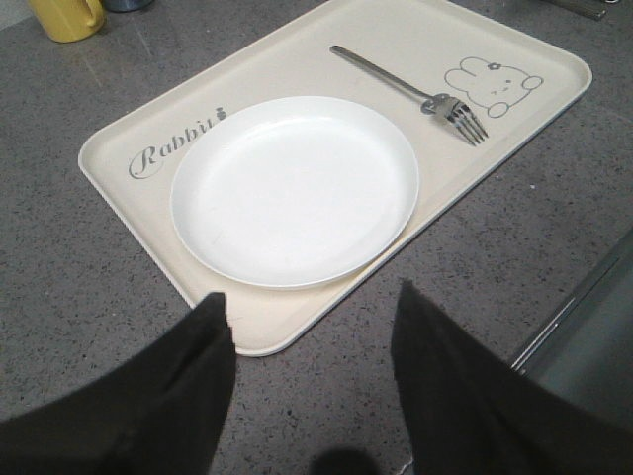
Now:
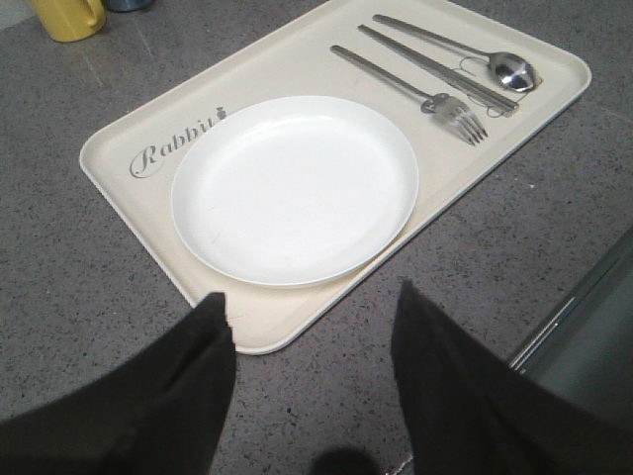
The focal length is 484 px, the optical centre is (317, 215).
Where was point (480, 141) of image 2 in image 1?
[480, 141]
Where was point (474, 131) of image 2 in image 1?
[474, 131]
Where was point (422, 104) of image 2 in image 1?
[422, 104]
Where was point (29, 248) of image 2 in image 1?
[28, 250]
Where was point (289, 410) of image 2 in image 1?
[289, 412]
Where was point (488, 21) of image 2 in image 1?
[488, 21]
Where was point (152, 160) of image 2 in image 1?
[152, 161]
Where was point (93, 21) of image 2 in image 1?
[92, 21]
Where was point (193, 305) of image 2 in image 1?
[192, 306]
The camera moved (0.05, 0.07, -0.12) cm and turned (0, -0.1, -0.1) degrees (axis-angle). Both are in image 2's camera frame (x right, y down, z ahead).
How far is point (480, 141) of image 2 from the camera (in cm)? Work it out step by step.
Same point in image 1: (480, 141)
Lens distortion: small
Without the rotation = (480, 141) rotated by (0, 0.1, 0.1) degrees = (481, 141)
Disparity in x = 481 - 480 = 1 px, too small to triangulate
Estimated depth ≈ 38.6 cm
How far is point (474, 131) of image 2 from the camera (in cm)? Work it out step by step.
Same point in image 1: (474, 131)
Lens distortion: small
Without the rotation = (474, 131) rotated by (0, 0.1, 0.1) degrees = (475, 131)
Disparity in x = 475 - 474 = 1 px, too small to triangulate
Estimated depth ≈ 38.9 cm
